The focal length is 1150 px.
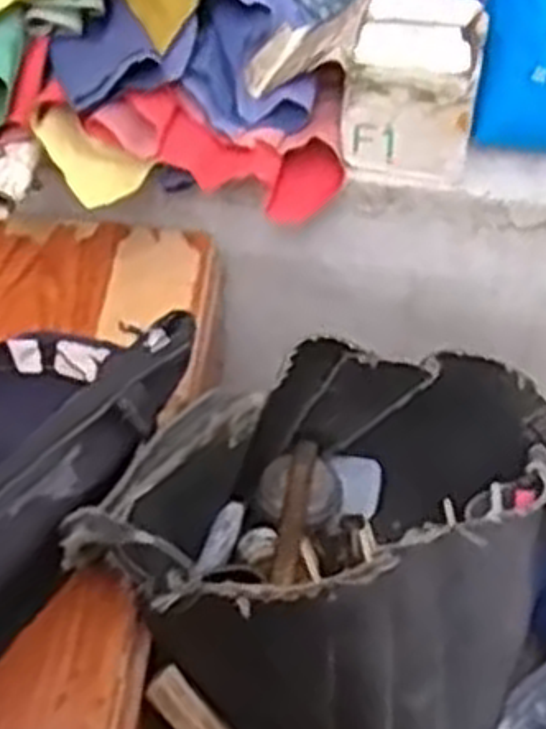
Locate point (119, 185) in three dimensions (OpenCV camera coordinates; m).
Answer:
(-0.111, -0.130, 0.837)

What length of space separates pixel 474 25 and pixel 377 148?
0.117 metres

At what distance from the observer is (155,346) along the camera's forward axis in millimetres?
679

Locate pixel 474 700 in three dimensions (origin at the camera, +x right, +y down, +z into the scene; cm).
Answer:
(12.5, 20.6, 71.7)

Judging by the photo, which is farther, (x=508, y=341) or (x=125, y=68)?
(x=508, y=341)

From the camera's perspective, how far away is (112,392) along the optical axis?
0.670 m

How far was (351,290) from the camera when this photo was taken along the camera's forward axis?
3.110 feet

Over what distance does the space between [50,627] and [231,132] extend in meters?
0.378

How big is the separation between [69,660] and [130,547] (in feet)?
0.329

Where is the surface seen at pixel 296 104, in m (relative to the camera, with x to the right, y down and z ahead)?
(0.018, -0.196, 0.862)

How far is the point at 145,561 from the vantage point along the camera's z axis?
622 millimetres

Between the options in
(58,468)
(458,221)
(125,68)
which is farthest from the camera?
(458,221)

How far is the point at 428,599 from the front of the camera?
665mm

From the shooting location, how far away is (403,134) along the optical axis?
2.773 feet

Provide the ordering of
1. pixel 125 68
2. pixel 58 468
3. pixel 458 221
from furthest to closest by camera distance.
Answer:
pixel 458 221
pixel 125 68
pixel 58 468

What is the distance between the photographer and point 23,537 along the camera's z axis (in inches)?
25.27

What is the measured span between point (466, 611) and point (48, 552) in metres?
0.247

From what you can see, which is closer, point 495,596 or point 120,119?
point 495,596

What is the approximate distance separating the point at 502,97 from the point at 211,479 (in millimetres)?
353

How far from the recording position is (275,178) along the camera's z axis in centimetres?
86.4

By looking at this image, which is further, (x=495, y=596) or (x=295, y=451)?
(x=295, y=451)

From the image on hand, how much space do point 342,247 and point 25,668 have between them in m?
0.414

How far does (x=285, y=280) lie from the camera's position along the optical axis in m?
0.960
